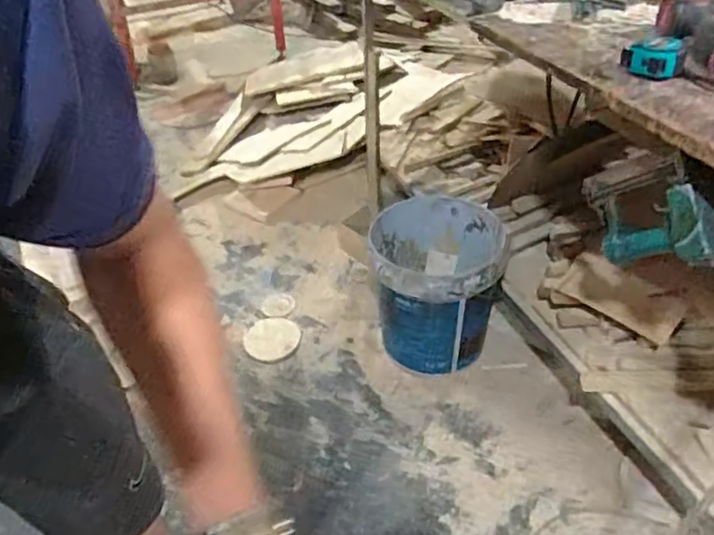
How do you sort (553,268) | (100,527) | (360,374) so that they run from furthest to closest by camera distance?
(360,374)
(553,268)
(100,527)

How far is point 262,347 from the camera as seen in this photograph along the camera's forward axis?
146.9 centimetres

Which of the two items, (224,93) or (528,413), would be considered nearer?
(528,413)

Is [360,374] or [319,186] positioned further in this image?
[319,186]

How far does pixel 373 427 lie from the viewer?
1297mm

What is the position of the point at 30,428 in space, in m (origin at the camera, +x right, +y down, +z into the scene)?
(-0.298, 0.148, 0.565)

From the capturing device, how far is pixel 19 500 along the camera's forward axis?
24.58 inches

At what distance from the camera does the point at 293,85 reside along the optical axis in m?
2.25

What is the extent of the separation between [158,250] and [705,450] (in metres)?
0.98

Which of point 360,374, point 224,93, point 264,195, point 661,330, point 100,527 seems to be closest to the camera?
point 100,527

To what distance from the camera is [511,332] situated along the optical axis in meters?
1.44

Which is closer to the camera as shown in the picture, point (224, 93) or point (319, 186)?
point (319, 186)

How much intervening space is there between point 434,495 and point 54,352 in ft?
2.73

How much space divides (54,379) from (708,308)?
1.08 meters

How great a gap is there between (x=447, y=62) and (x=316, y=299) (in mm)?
1450

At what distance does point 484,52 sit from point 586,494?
6.072ft

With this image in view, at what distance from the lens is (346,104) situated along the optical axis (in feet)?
6.86

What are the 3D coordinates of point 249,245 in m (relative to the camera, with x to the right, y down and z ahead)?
(-0.308, -0.064, 1.772)

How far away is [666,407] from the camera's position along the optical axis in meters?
1.07

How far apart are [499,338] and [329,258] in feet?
1.75

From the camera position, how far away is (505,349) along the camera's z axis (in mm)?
1416

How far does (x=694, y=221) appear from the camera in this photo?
726mm

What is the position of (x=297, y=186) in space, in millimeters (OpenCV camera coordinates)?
(-182, -250, 1900)
